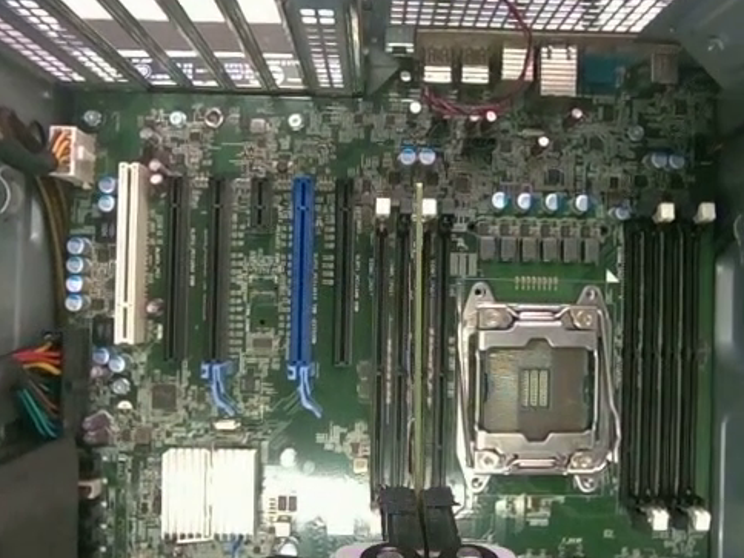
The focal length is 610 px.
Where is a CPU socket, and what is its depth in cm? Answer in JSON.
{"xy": [537, 414], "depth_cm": 29.8}
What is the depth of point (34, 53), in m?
0.25
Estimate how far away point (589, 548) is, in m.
0.30
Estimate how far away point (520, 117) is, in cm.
30.2
